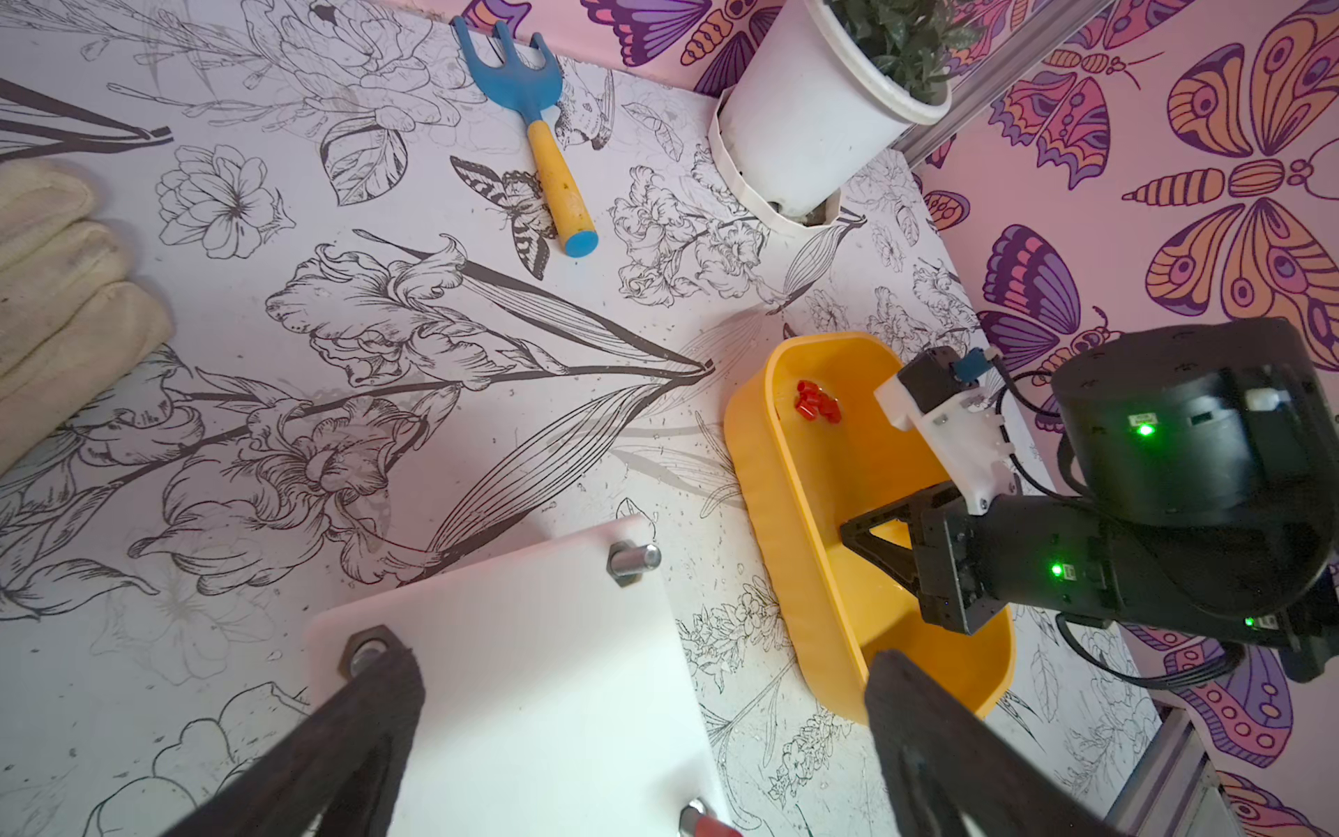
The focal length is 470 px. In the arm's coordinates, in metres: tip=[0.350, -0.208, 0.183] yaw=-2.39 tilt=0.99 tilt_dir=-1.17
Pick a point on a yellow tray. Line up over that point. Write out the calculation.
Yellow tray: at (820, 472)
Going straight down, the gripper lands at: (553, 665)
Offset right in the picture ~ 0.247 m
Offset up in the picture ~ 0.124 m
Picture right, in the arm's axes = (cos(yaw), sin(yaw)) = (cos(-2.39), sin(-2.39)) = (-0.731, -0.683)
Picture up, in the arm's axes = (-sin(yaw), cos(yaw)) = (0.683, -0.731)
Move = offset right * picture right + offset up * picture up = 0.247 * (-0.731, -0.683) + 0.124 * (0.683, -0.731) = (-0.096, -0.259) m
New position = tip + move = (0.350, -0.208) + (-0.096, -0.259) = (0.254, -0.467) m
Distance to move = sqrt((-0.096)**2 + (-0.259)**2) = 0.276 m
Already lined up (within 0.02 m)? 0.276 >= 0.02, so no
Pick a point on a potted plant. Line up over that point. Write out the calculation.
Potted plant: at (844, 79)
Going straight down, the gripper lands at: (553, 665)
Offset right in the picture ~ 0.185 m
Offset up in the picture ~ 0.362 m
Picture right, in the arm's axes = (cos(yaw), sin(yaw)) = (cos(-2.39), sin(-2.39)) = (-0.731, -0.683)
Picture up, in the arm's axes = (-sin(yaw), cos(yaw)) = (0.683, -0.731)
Move = offset right * picture right + offset up * picture up = 0.185 * (-0.731, -0.683) + 0.362 * (0.683, -0.731) = (0.112, -0.391) m
New position = tip + move = (0.350, -0.208) + (0.112, -0.391) = (0.462, -0.599) m
Distance to move = sqrt(0.112**2 + (-0.391)**2) = 0.407 m
Already lined up (within 0.02 m)? 0.407 >= 0.02, so no
